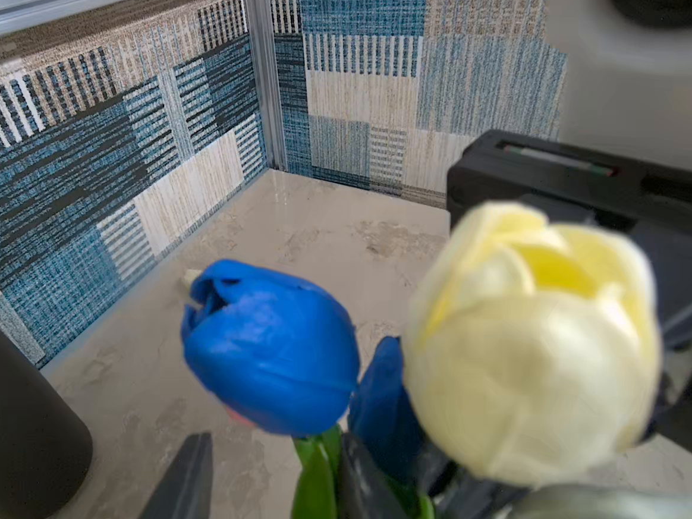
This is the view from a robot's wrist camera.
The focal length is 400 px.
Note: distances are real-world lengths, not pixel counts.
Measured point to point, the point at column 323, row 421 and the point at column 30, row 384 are 36.9 centimetres apart.
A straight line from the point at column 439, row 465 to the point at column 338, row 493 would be 2.4 centimetres long.
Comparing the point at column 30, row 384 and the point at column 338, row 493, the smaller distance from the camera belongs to the point at column 338, row 493.
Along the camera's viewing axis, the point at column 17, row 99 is 38.6 centimetres out.
